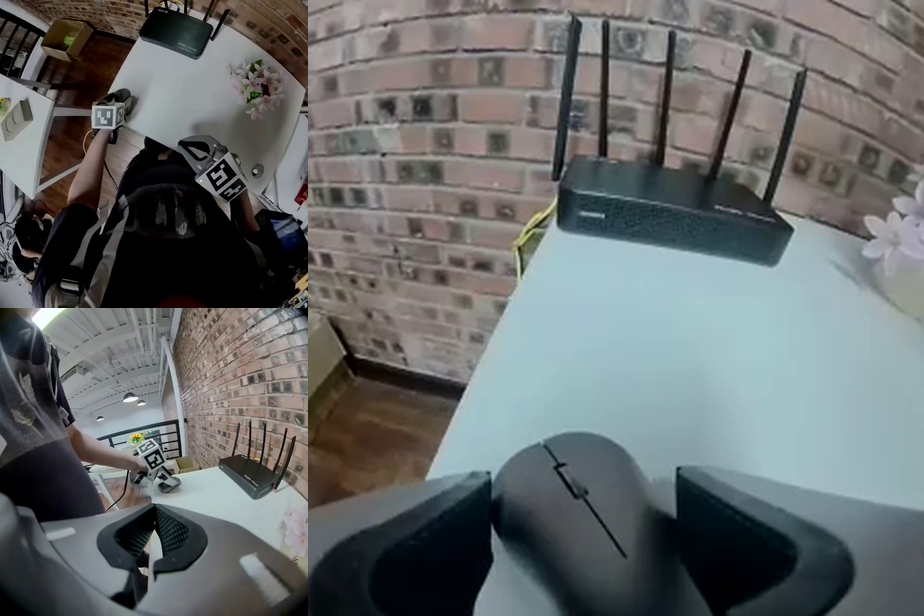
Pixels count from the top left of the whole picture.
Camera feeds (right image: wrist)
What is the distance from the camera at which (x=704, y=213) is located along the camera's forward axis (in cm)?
29.3

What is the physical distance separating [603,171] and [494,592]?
36.7 centimetres

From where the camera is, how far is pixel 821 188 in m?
0.50

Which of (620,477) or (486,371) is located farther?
(486,371)

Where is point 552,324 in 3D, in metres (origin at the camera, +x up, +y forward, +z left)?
(-0.011, 0.199, 0.041)

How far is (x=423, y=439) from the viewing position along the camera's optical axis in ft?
2.62

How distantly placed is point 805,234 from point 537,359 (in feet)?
1.55

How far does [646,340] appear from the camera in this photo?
0.20 m

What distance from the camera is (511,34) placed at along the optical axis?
1.231 feet

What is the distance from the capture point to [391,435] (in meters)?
0.78

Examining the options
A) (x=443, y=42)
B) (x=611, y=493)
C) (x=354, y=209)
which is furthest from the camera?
(x=354, y=209)

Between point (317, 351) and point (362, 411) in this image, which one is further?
point (362, 411)

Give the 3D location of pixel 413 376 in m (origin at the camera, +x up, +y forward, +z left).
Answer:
(-0.223, 0.880, 0.658)

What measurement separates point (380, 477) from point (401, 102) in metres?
0.94

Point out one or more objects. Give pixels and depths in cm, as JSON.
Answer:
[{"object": "mouse", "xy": [575, 510], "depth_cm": 9.9}]

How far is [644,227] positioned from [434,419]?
933mm

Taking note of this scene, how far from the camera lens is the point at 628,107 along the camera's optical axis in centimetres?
44.9

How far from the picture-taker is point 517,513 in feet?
0.33
